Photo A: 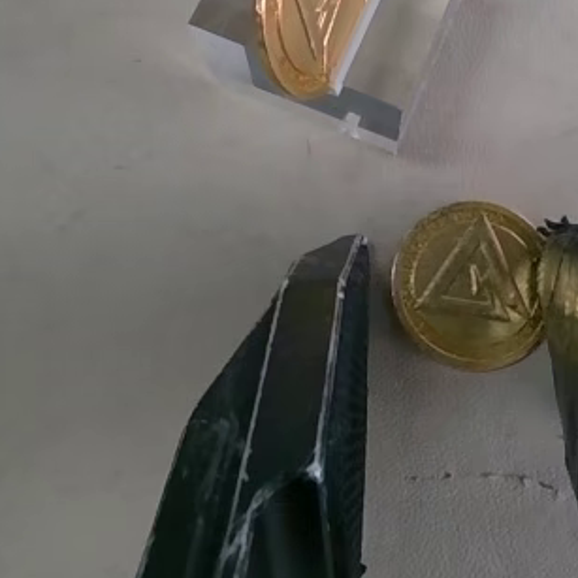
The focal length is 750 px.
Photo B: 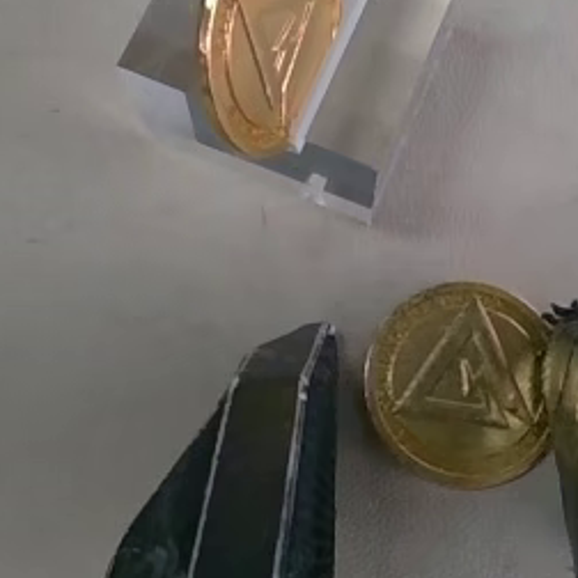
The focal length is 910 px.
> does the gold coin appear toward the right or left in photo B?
right
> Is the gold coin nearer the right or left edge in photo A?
right
